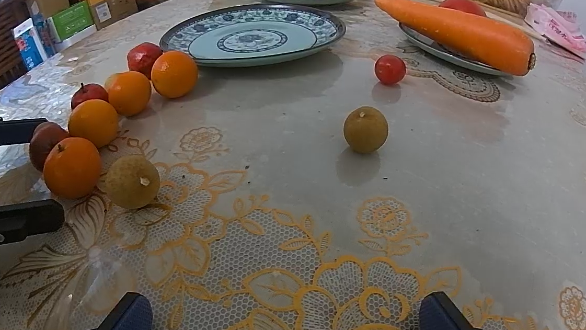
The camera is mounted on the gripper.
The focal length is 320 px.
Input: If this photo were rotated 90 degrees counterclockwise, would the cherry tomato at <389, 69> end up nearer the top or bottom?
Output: Top.
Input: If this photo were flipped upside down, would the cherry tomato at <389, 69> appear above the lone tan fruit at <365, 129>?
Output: No.
